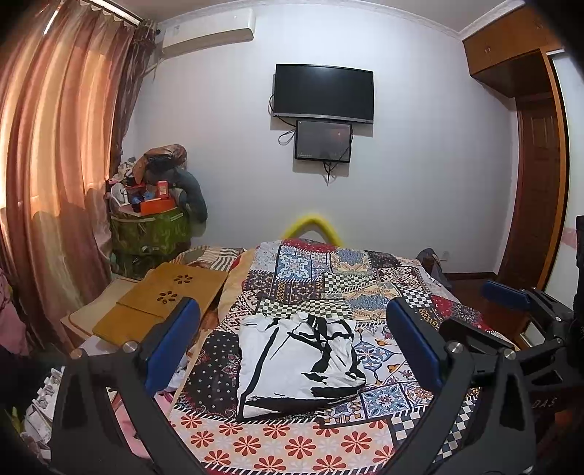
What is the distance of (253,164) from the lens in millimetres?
1642

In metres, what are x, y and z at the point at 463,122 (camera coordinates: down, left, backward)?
(-1.027, -1.540, -1.389)

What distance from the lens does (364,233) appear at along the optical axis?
1.747 metres

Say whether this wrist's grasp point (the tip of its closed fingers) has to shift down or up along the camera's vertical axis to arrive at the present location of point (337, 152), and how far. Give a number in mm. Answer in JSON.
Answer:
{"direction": "up", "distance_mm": 627}

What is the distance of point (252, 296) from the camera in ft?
2.269

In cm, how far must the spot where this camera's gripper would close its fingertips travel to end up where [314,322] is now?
37.5

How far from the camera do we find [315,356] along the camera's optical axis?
0.378 metres

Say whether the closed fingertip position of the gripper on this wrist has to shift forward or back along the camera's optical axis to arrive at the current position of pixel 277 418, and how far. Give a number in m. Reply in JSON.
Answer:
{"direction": "forward", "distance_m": 0.131}

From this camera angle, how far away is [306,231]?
5.737 feet

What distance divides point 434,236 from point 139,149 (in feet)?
9.243

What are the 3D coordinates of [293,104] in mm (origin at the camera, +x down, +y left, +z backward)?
(-946, 0, -1418)

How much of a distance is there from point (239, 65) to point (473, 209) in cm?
243.7

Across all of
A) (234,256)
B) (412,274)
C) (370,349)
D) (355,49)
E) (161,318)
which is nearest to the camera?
(370,349)

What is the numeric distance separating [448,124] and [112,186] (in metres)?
2.850

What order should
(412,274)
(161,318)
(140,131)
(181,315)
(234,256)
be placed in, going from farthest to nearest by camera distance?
(140,131), (234,256), (412,274), (161,318), (181,315)

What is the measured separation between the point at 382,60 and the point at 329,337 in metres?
1.972

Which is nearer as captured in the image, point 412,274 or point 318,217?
point 412,274

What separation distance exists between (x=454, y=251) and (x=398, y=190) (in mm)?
881

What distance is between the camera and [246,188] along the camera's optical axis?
169.8cm

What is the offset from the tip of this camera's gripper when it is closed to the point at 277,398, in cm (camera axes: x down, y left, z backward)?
(21.9, 2.4, -15.2)

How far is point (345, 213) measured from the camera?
170.8cm

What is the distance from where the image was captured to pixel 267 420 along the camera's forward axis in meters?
0.259

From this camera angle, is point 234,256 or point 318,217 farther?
point 318,217

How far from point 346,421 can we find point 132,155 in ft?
7.807

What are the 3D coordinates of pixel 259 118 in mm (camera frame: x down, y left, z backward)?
(-897, 258, -1532)

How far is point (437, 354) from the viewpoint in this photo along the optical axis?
0.063 meters
